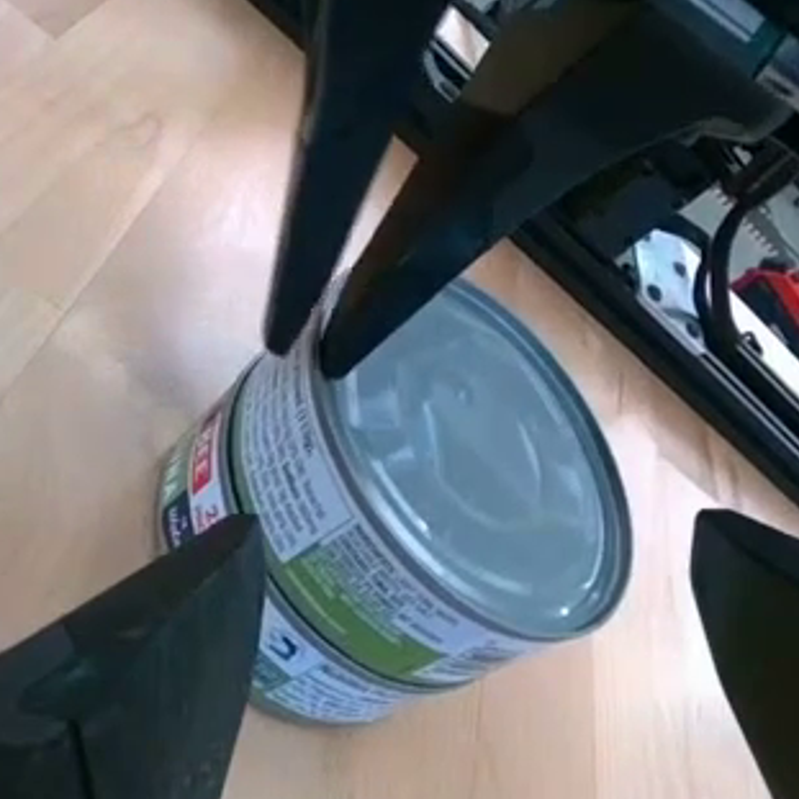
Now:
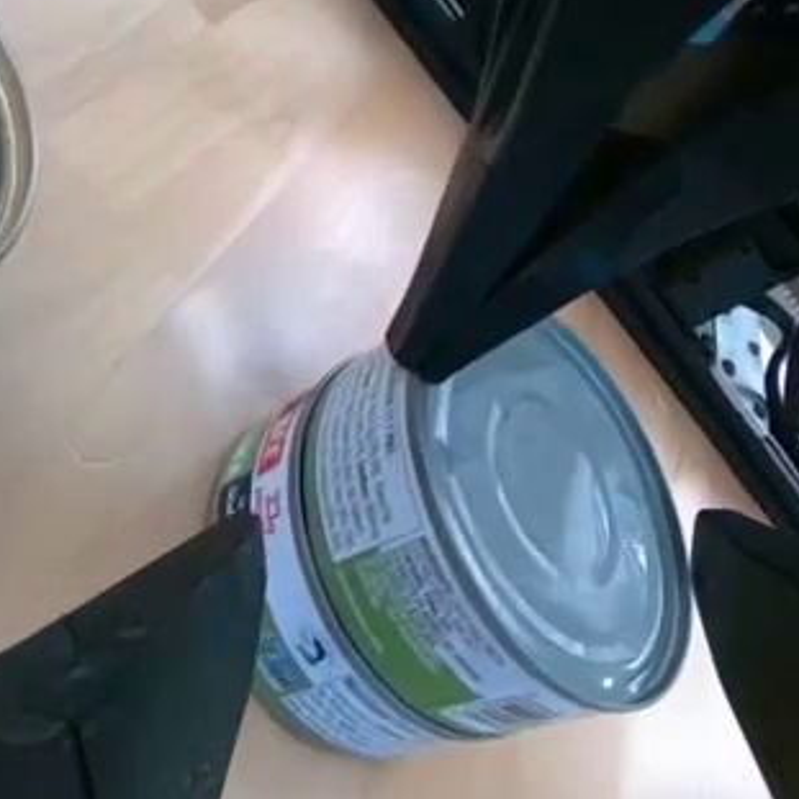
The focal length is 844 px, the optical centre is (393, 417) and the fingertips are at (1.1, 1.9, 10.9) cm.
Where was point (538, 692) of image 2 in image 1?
[496, 639]
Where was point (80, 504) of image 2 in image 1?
out of view
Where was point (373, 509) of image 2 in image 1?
[306, 508]
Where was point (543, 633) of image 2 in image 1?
[490, 584]
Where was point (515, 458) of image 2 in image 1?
[438, 429]
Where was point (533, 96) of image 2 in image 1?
[329, 69]
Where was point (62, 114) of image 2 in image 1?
out of view
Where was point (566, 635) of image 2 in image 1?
[513, 580]
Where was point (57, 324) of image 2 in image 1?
out of view
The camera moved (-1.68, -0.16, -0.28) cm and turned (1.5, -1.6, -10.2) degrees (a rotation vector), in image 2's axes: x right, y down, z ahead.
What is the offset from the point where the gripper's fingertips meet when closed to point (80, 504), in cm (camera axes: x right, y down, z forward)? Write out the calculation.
In image 1: out of view, so can't triangulate
Depth ≈ 16.0 cm
Right of the camera = (x - centre x) * depth / focal length = (80 - 393) * 16.0 / 844 = -5.9 cm
Down from the camera = (y - centre y) * depth / focal length = (504 - 417) * 16.0 / 844 = 1.6 cm
From the fingertips = (right, down, depth) - fingertips = (-5.9, 1.6, 16.0) - (1.1, 1.9, 10.9) = (-7.0, -0.3, 5.1) cm
Is that point where the fingertips would close? no
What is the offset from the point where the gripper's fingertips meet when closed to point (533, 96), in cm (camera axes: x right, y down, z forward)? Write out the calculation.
In image 1: (329, 69)
Lens distortion: small
Without the rotation = (329, 69) rotated by (-1.5, 1.6, 10.2) degrees = (413, 91)
Shift in x = 413 - 533 = -120 px
Pixels from centre = 413 - 393 = 20 px
Depth = (focal length * move right - pixels from centre * move ahead) / shift = (844 * (-1.68) - 20 * (-0.28)) / (-120) = (-1417.92 - (-5.6)) / (-120) = -1412.32 / (-120) = 11.8 cm
Right of the camera = (x - centre x) * depth / focal length = (533 - 393) * 11.8 / 844 = 2.0 cm
Down from the camera = (y - centre y) * depth / focal length = (96 - 417) * 11.8 / 844 = -4.5 cm
From the fingertips = (right, down, depth) - fingertips = (2.0, -4.5, 11.8) - (1.1, 1.9, 10.9) = (0.9, -6.4, 0.9) cm
Is that point where the fingertips would close? no
